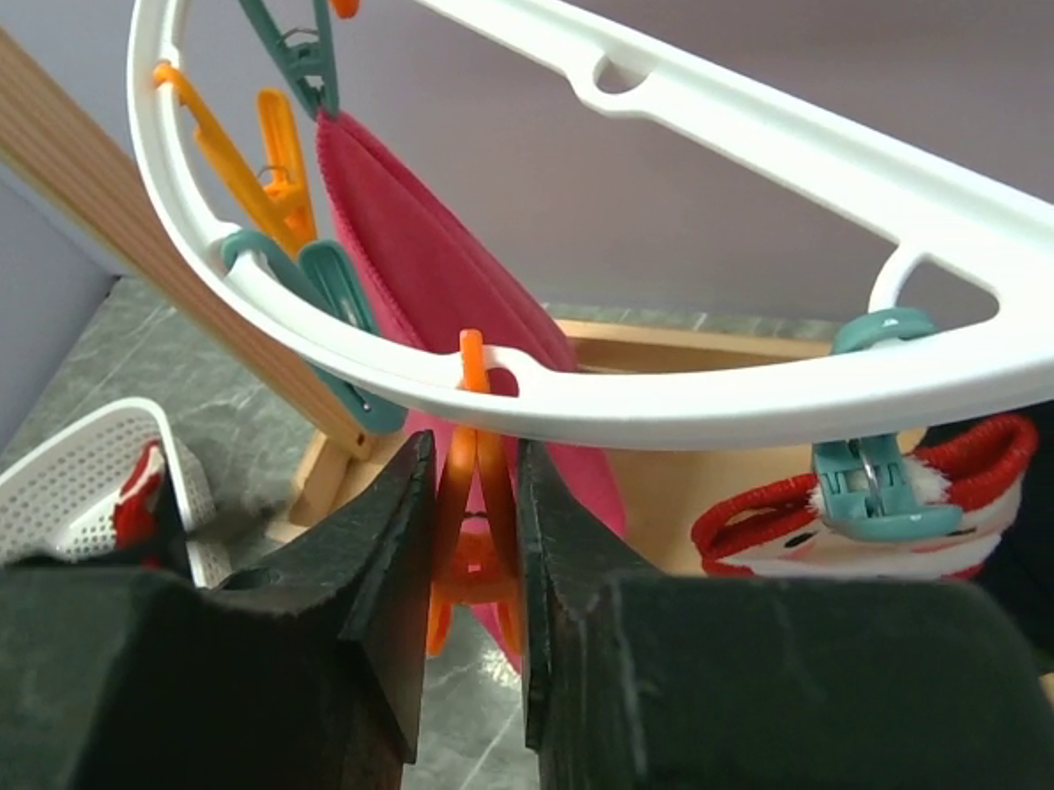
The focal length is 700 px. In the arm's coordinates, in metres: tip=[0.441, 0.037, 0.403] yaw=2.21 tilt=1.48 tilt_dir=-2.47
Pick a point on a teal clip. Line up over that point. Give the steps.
Teal clip: at (324, 278)
Going straight down, the gripper lands at: (476, 448)
Offset right in the picture ≈ -0.040 m
Offset up in the picture ≈ 0.051 m
Picture right, in the arm's axes = (cos(yaw), sin(yaw)) = (cos(2.21), sin(2.21)) = (-0.597, 0.803)
Picture up, in the arm's axes = (-sin(yaw), cos(yaw)) = (-0.803, -0.597)
Move = offset right × picture right + offset up × picture up = -0.040 × (-0.597, 0.803) + 0.051 × (-0.803, -0.597) = (-0.017, -0.063) m
New position = tip + move = (0.441, 0.037) + (-0.017, -0.063) = (0.424, -0.026) m
Length of the move = √((-0.017)² + (-0.063)²) = 0.065 m
Lined up before the move (within 0.02 m)? 0.065 ≥ 0.02, so no
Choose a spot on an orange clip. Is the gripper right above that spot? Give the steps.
Orange clip: at (474, 564)
Going straight down, the gripper lands at: (476, 448)
Offset right in the picture ≈ 0.003 m
Offset up in the picture ≈ -0.028 m
Picture right, in the arm's axes = (cos(yaw), sin(yaw)) = (cos(2.21), sin(2.21)) = (-0.597, 0.803)
Picture up, in the arm's axes = (-sin(yaw), cos(yaw)) = (-0.803, -0.597)
Move = offset right × picture right + offset up × picture up = 0.003 × (-0.597, 0.803) + (-0.028) × (-0.803, -0.597) = (0.021, 0.019) m
New position = tip + move = (0.441, 0.037) + (0.021, 0.019) = (0.462, 0.056) m
Length of the move = √(0.021² + 0.019²) = 0.028 m
Lined up (within 0.02 m)? 0.028 ≥ 0.02, so no
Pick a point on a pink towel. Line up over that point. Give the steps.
Pink towel: at (435, 285)
Going straight down, the gripper lands at: (476, 448)
Offset right in the picture ≈ -0.054 m
Offset up in the picture ≈ 0.127 m
Picture right, in the arm's axes = (cos(yaw), sin(yaw)) = (cos(2.21), sin(2.21)) = (-0.597, 0.803)
Picture up, in the arm's axes = (-sin(yaw), cos(yaw)) = (-0.803, -0.597)
Move = offset right × picture right + offset up × picture up = -0.054 × (-0.597, 0.803) + 0.127 × (-0.803, -0.597) = (-0.070, -0.119) m
New position = tip + move = (0.441, 0.037) + (-0.070, -0.119) = (0.371, -0.082) m
Length of the move = √((-0.070)² + (-0.119)²) = 0.138 m
Lined up before the move (within 0.02 m)? 0.138 ≥ 0.02, so no
